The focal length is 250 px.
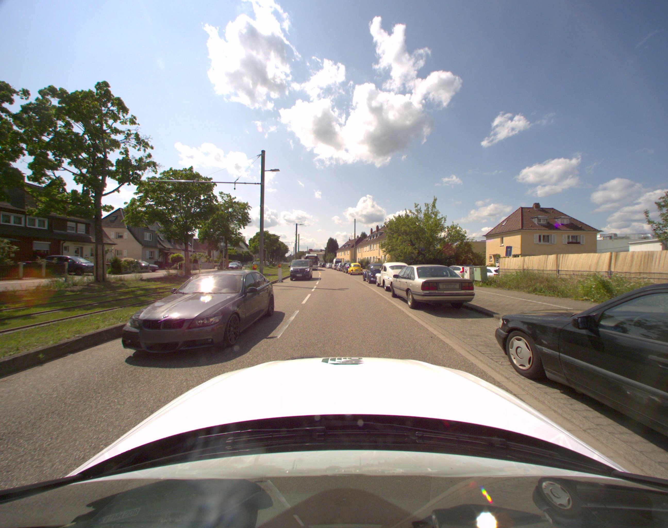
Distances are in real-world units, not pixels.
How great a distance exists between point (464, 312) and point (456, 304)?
0.69 metres

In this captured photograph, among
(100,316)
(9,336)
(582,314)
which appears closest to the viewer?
(582,314)

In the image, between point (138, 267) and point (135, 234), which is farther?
point (135, 234)

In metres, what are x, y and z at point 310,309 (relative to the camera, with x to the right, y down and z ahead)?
(-0.92, 1.55, 8.32)

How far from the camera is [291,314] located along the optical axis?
759 centimetres

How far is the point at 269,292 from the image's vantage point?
23.2 feet

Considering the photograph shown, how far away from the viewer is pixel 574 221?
36.9 metres

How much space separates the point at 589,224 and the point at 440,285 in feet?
147

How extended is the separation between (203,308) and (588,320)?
5.28 metres

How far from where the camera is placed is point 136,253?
37692mm

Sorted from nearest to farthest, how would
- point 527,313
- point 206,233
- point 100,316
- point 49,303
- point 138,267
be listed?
point 527,313, point 100,316, point 49,303, point 138,267, point 206,233

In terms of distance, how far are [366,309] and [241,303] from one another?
14.1 ft

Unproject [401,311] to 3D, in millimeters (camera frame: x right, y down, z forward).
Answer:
(1975, 1514, 7891)

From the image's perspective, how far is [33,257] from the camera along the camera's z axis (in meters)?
23.8

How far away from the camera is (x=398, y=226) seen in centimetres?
3855

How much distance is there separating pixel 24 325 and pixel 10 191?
12003mm

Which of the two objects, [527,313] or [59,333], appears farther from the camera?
[59,333]

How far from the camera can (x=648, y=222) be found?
42.5ft

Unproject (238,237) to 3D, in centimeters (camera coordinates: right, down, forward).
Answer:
(-1610, -402, 4001)

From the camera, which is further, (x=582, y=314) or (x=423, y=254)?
(x=423, y=254)

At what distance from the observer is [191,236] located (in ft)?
83.9

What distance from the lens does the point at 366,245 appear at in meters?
64.3

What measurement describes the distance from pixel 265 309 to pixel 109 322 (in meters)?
3.73
